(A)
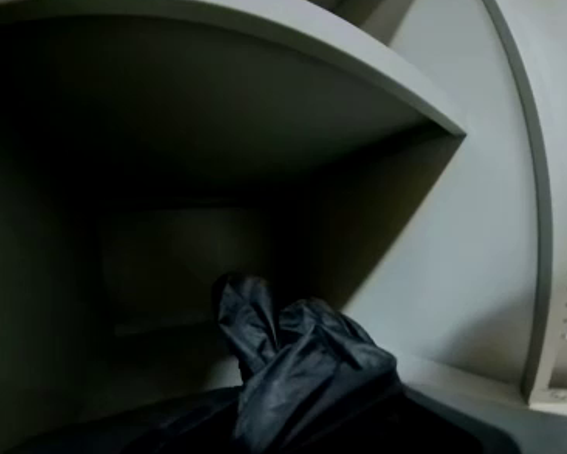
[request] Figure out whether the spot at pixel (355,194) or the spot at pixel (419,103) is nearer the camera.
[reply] The spot at pixel (419,103)
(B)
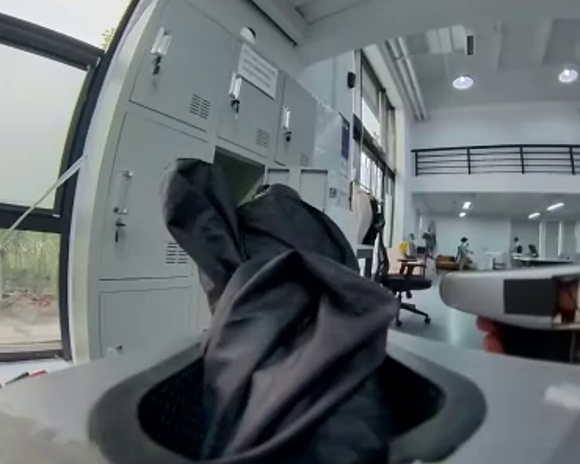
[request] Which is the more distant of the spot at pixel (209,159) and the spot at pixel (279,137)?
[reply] The spot at pixel (279,137)
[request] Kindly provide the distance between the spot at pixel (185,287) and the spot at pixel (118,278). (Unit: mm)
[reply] 196 millimeters
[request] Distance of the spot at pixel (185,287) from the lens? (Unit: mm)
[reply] 648 millimeters
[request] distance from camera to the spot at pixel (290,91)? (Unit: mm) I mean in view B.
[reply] 963 millimeters
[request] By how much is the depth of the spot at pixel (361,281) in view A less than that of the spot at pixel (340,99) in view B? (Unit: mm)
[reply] 2040 millimeters
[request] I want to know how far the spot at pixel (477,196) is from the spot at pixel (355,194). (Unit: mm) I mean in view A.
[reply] 135 millimeters
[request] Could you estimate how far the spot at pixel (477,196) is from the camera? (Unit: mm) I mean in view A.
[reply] 136 millimeters
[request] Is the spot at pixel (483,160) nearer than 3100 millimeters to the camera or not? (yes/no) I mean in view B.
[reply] No
